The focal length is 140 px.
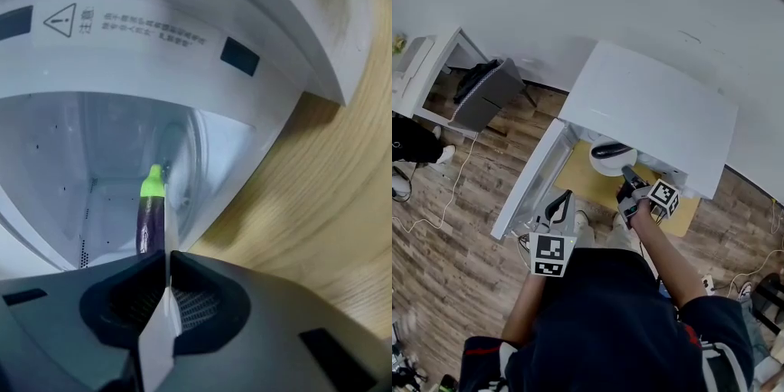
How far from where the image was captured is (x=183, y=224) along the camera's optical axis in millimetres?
203

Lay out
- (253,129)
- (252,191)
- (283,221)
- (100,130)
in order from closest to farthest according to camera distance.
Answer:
(253,129)
(283,221)
(252,191)
(100,130)

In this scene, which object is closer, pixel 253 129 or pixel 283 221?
pixel 253 129

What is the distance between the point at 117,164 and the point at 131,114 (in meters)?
0.14

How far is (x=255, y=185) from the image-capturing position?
15.4cm

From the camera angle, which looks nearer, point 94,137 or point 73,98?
point 73,98

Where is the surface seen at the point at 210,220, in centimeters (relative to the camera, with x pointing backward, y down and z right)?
(-18.4, 3.3, 1.9)

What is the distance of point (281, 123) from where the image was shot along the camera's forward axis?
9.3 centimetres

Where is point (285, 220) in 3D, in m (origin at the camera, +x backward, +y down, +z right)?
(-0.126, 0.025, 0.087)

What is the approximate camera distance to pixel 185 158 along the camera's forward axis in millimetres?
183

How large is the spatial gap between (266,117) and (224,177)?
6.8 centimetres

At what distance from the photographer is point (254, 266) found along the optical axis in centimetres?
15.8

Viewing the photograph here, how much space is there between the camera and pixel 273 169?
5.20 inches

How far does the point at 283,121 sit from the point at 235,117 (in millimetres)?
47

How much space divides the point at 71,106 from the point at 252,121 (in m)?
0.29

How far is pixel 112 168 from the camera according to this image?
12.70 inches

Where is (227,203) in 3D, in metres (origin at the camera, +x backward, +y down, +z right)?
(-0.166, 0.009, 0.037)

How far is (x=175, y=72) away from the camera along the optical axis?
4.9cm

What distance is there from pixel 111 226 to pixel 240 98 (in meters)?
0.32

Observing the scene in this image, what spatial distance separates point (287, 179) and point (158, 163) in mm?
253

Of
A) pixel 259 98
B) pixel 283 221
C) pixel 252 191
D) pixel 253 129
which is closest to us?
pixel 259 98

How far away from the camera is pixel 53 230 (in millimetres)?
118

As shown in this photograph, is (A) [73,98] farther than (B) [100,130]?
No
